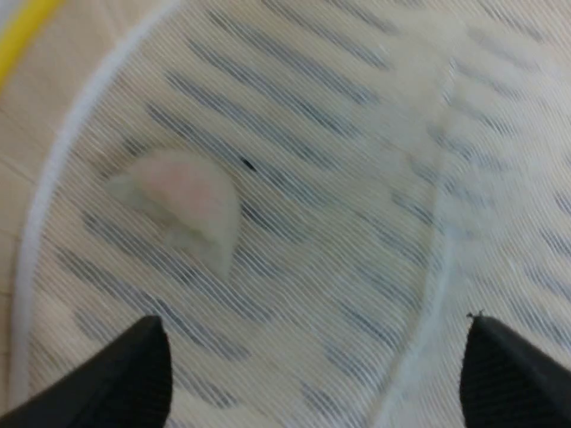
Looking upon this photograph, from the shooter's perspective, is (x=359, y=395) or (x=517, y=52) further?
(x=517, y=52)

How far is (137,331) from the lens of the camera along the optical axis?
0.106 meters

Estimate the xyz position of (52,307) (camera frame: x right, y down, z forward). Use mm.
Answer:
(-68, 28, 161)

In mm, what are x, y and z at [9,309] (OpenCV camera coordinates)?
(-78, 27, 156)

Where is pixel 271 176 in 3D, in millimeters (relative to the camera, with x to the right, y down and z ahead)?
(-5, -12, 178)

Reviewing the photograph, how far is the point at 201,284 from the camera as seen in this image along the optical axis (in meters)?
0.167

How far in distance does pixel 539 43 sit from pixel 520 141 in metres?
0.038

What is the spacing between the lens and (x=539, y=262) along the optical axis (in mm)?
171

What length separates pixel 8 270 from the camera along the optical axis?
0.156m

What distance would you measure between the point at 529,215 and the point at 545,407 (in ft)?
0.355

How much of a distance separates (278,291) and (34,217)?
0.249 feet

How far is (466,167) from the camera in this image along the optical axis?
0.594ft

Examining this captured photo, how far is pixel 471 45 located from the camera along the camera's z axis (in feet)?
0.627

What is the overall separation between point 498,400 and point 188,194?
4.36 inches

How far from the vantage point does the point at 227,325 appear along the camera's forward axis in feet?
0.541

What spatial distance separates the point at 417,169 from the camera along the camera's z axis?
7.14 inches

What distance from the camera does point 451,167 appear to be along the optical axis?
0.181 metres

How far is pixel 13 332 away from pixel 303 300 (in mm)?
83

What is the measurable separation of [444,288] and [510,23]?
0.324 feet
